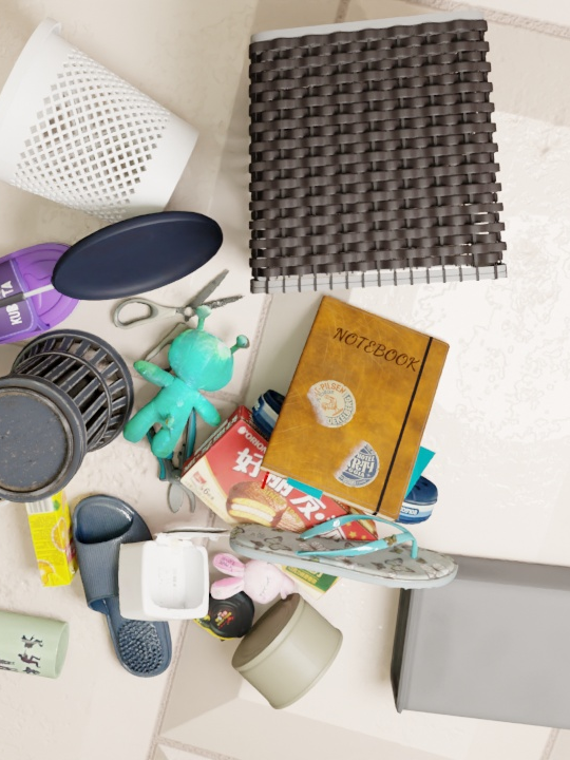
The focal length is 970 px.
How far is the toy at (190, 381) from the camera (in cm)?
117.1
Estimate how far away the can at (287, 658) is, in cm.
121.4
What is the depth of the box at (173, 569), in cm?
118.5
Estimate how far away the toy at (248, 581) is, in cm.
123.2
